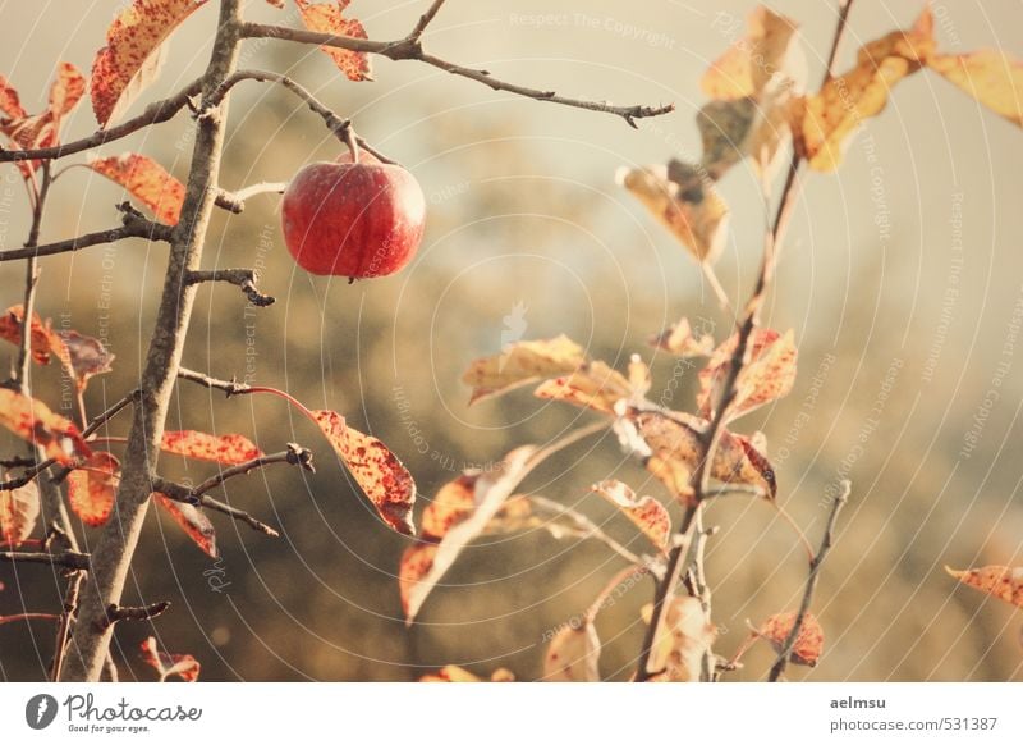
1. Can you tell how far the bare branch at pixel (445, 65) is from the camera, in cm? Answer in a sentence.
The camera is separated from the bare branch at pixel (445, 65) by 70.3 cm.
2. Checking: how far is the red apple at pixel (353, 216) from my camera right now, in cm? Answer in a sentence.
From where the picture was taken, the red apple at pixel (353, 216) is about 71.7 cm away.
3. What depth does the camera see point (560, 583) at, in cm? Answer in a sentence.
From the viewpoint of this photo, point (560, 583) is 86.2 cm away.
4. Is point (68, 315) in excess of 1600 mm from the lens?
Nope
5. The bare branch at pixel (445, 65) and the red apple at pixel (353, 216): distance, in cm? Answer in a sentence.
The red apple at pixel (353, 216) lies at a distance from the bare branch at pixel (445, 65) of about 7.9 cm.
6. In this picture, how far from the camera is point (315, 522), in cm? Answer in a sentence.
From where the picture was taken, point (315, 522) is about 83.5 cm away.
